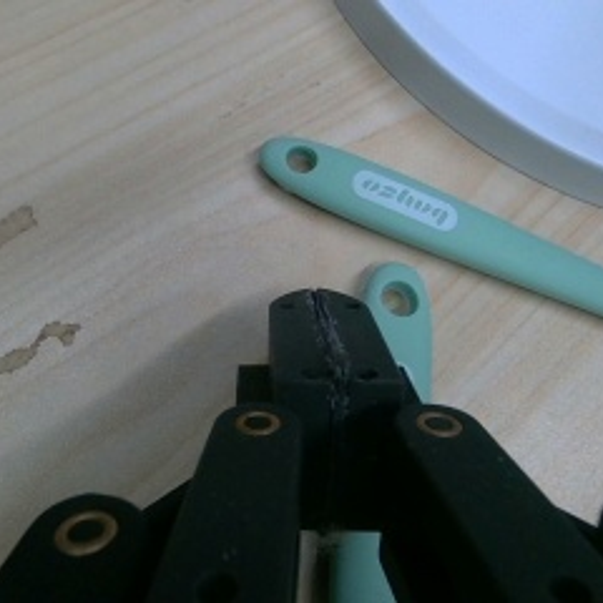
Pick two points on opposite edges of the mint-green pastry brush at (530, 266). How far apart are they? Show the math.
True size ~ 1.2 cm
Edge pixels: (522, 287), (542, 238)
Size in the image = sqrt((542 - 522)**2 + (287 - 238)**2) = 53 px
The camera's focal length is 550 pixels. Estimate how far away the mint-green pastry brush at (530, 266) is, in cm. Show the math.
Depth = focal length * true size / size in the image = 550 * 1.2 / 53 = 12.5 cm
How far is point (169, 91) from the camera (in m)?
0.130
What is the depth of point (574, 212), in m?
0.134
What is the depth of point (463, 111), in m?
0.132
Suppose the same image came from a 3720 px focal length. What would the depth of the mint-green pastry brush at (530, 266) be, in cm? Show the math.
Depth = focal length * true size / size in the image = 3720 * 1.2 / 53 = 84.2 cm
